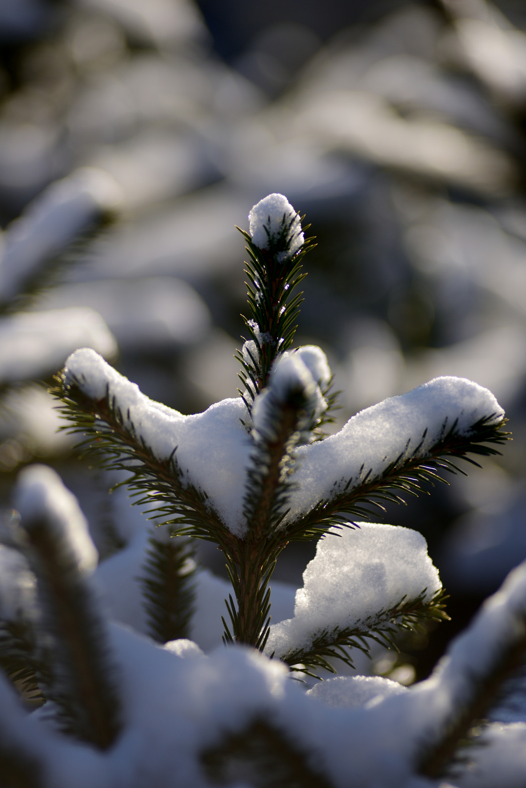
**Question:** In the real world, how long is the thick snow mound located at (356, 582) in inches? Just the number.
**Answer:** 3

**Question:** Guess the length of the white snow clump located at (388, 438). I need it in inches. Just the number.
**Answer:** 3

**Question:** Depth estimate for the white snow clump located at (388, 438), please. I need it in inches. Just the number.
**Answer:** 9

